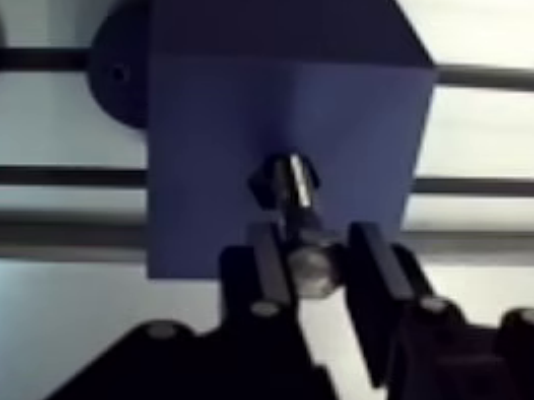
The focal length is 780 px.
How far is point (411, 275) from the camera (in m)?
0.153
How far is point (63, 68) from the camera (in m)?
0.271
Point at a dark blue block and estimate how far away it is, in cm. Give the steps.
Location: (293, 72)
Endpoints: (149, 120), (423, 120)
Size in the image = 423 − 149 = 274 px
Actual size ≈ 7.3 cm
Distance from the camera = focal length × actual size ÷ size in the image = 780 × 7.3 ÷ 274 = 20.8 cm
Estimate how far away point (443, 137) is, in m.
0.286
